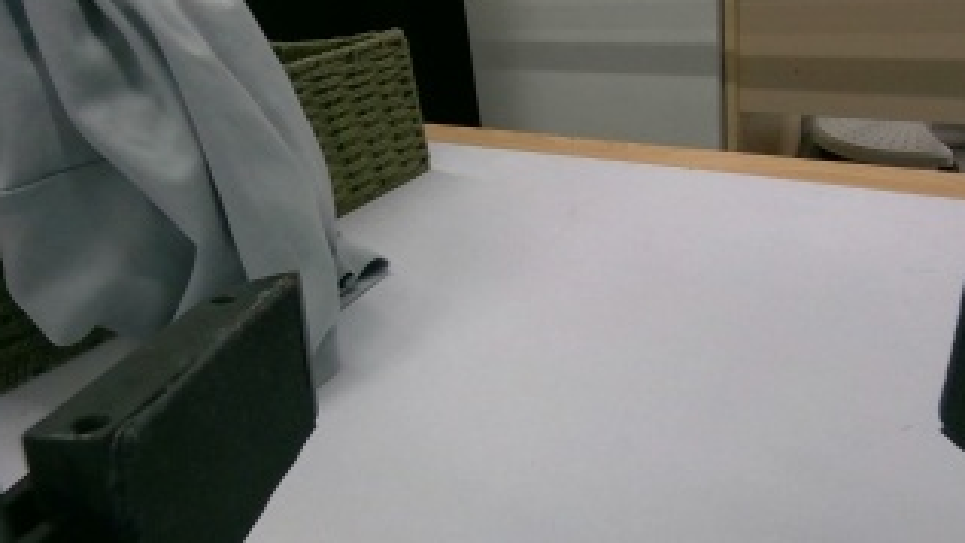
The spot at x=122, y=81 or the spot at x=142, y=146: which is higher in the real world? the spot at x=122, y=81
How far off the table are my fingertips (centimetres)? 13.0 cm
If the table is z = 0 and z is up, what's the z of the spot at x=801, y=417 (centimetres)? 0.0 cm
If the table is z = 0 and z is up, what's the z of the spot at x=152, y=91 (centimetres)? 13.9 cm
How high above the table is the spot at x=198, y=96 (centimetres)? 13.6 cm
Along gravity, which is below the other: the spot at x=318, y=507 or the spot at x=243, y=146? the spot at x=318, y=507
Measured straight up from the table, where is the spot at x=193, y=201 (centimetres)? 9.3 cm
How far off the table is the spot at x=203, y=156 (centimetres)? 11.0 cm
